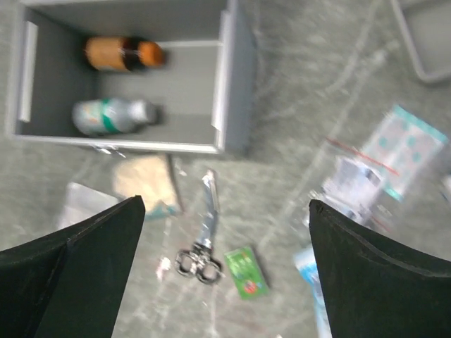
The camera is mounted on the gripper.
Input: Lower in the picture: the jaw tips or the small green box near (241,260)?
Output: the small green box near (241,260)
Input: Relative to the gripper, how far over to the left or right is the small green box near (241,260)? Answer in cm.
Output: right 1.3
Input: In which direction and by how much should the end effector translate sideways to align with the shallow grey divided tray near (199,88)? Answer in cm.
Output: left 4.3
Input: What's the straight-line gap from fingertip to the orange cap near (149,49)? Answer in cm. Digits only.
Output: 31.0
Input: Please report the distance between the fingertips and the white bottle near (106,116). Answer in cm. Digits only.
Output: 30.1
